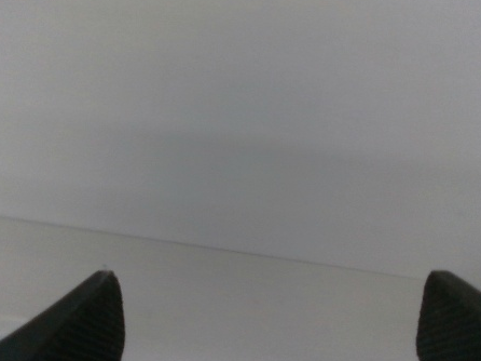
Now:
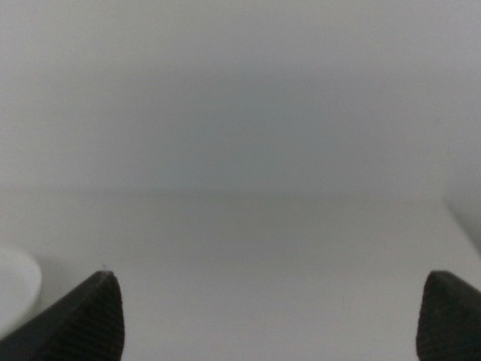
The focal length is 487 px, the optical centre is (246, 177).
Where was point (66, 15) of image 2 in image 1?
[108, 92]
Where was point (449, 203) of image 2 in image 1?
hidden
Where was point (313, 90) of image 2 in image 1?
[342, 181]
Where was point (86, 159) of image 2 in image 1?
[117, 219]
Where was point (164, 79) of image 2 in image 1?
[198, 157]
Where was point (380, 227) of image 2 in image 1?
[394, 326]
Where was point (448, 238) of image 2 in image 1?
hidden
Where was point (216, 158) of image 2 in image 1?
[241, 231]
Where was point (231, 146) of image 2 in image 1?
[256, 222]
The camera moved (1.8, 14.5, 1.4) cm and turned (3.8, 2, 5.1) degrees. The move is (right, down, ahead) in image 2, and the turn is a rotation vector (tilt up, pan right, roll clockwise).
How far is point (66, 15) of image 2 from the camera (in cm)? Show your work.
Match in image 1: (108, 92)
Lens distortion: small
Corrected for the turn = (108, 92) rotated by (-3.8, -2, -5.1) degrees = (85, 138)
Shift in y = 138 - 15 = 123 px
Pixels from centre = 138 - 177 = -39 px
Depth = (focal length · move down - pixels from centre · move ahead) / shift = (487 · 14.5 - (-39) · 1.4) / 123 = (7061.5 - (-54.6)) / 123 = 7116.1 / 123 = 57.9 cm
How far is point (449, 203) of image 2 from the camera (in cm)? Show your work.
Match in image 1: hidden, so can't triangulate
Depth ≈ 66.2 cm
